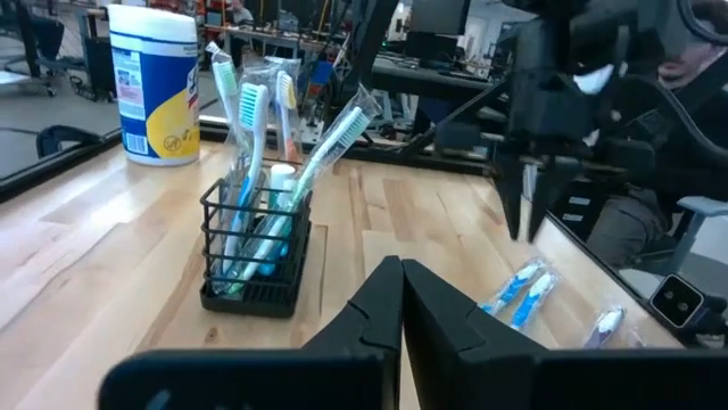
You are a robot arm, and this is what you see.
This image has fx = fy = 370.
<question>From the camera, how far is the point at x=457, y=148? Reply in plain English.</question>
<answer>The point at x=457, y=148 is at a depth of 332 millimeters.</answer>
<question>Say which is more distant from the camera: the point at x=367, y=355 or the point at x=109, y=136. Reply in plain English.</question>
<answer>In this photo, of the point at x=367, y=355 and the point at x=109, y=136, the more distant one is the point at x=109, y=136.</answer>
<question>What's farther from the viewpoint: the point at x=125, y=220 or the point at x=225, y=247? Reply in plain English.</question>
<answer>Of the point at x=125, y=220 and the point at x=225, y=247, the more remote from the camera is the point at x=125, y=220.</answer>
